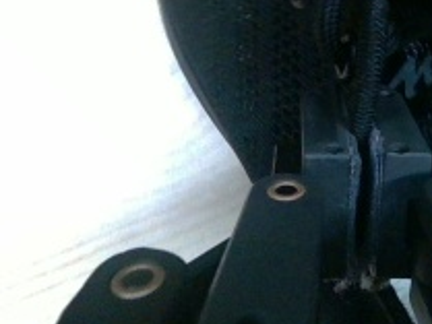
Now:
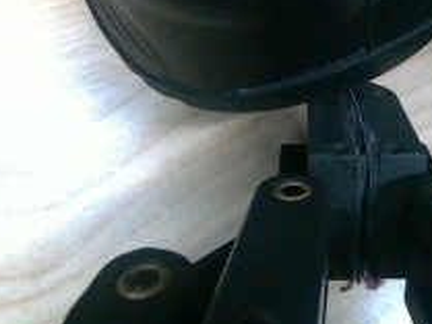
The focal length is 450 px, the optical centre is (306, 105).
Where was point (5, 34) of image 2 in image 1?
[134, 3]
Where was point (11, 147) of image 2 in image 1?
[147, 72]
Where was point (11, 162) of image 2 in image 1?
[148, 80]
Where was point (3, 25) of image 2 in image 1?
out of view
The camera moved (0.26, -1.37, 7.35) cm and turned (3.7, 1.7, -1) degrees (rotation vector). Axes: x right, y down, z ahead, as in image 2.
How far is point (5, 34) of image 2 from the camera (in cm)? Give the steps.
Same point in image 1: (134, 3)
Lens distortion: small
Corrected for the turn = (134, 3) rotated by (-3.7, -1.7, 1) degrees = (122, 29)
Disparity in x = 122 − 5 = 117 px
Pixels from centre = 122 − 306 = -184 px
Depth = (focal length × move right − pixels from centre × move ahead) ÷ disparity = (450 × 0.26 − (-184) × 7.35) ÷ 117 = (117 − (-1352.4)) ÷ 117 = 1469.4 ÷ 117 = 12.6 cm
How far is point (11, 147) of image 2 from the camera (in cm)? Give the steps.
Same point in image 1: (147, 72)
Lens distortion: small
Corrected for the turn = (147, 72) rotated by (-3.7, -1.7, 1) degrees = (133, 98)
Disparity in x = 133 − 11 = 122 px
Pixels from centre = 133 − 306 = -173 px
Depth = (focal length × move right − pixels from centre × move ahead) ÷ disparity = (450 × 0.26 − (-173) × 7.35) ÷ 122 = (117 − (-1271.55)) ÷ 122 = 1388.55 ÷ 122 = 11.4 cm
